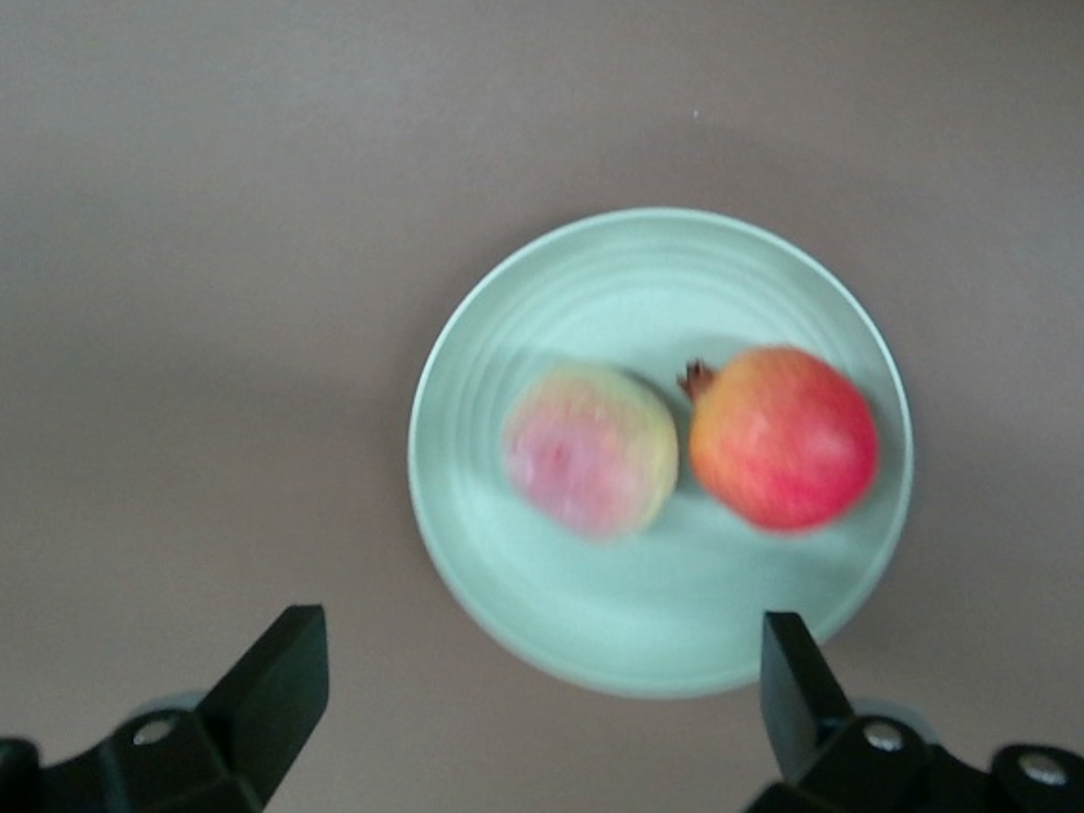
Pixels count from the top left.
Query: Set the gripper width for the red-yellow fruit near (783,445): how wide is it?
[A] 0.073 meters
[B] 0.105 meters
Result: A
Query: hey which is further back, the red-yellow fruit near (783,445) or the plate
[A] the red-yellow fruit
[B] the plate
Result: B
